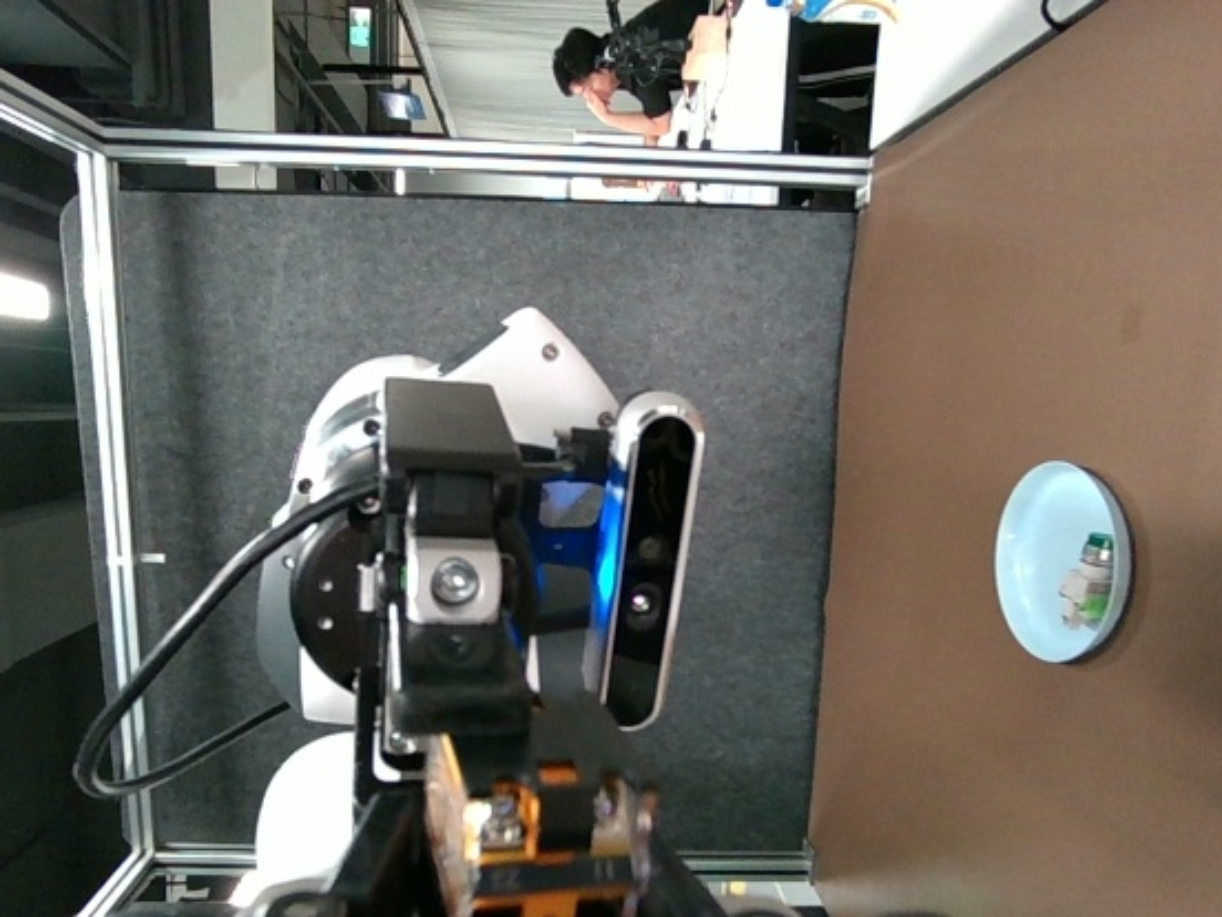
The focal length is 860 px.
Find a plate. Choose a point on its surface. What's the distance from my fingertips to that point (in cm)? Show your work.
Where the fingertips would meet: pixel (522, 847), depth ≈ 16.4 cm
Plate: pixel (1063, 610), depth ≈ 77.5 cm
Forward = object depth − fingertip depth = 77.5 − 16.4 = 61.1 cm
Right of the fingertips ≈ 45.2 cm
Down from the fingertips ≈ 0.8 cm
Distance = √(forward² + right² + down²) = √(61.1² + 45.2² + 0.8²) = 76.0 cm
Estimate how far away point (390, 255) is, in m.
1.405
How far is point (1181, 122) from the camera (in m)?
0.665
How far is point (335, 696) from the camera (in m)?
0.305
